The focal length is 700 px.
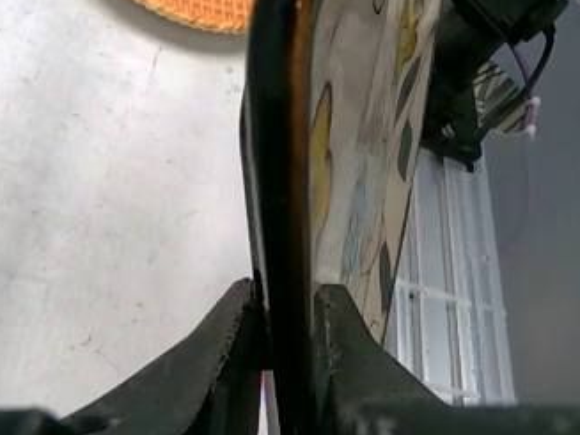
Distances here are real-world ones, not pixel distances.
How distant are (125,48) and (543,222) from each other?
0.347 meters

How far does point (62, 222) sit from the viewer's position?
367 millimetres

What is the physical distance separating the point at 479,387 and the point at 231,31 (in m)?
0.286

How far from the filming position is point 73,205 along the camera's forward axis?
0.375 metres

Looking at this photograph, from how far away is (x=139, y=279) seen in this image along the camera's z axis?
1.209 feet

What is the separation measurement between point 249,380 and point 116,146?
31.6 centimetres

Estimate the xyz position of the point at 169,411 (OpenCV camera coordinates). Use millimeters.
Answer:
(-14, 22, 80)

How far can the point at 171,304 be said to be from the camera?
0.368m

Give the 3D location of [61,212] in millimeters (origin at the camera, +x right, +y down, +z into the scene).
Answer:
(-120, -3, 370)

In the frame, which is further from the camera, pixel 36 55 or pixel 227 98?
pixel 227 98

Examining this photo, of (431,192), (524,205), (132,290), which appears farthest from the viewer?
(524,205)

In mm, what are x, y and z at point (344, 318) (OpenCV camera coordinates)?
(9, 17, 116)

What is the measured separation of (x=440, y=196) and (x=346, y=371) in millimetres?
439

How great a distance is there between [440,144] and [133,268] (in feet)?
0.893

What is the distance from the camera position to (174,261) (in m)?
0.381

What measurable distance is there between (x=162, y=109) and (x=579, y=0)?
0.586 m

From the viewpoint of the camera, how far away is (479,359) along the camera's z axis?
0.451 m

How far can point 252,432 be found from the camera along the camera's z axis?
120mm

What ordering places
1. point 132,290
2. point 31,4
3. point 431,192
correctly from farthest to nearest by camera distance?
point 431,192
point 31,4
point 132,290

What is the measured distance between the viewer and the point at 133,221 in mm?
385

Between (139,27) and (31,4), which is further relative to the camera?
(139,27)

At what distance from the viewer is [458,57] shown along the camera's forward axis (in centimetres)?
54.9

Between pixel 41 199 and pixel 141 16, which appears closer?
pixel 41 199
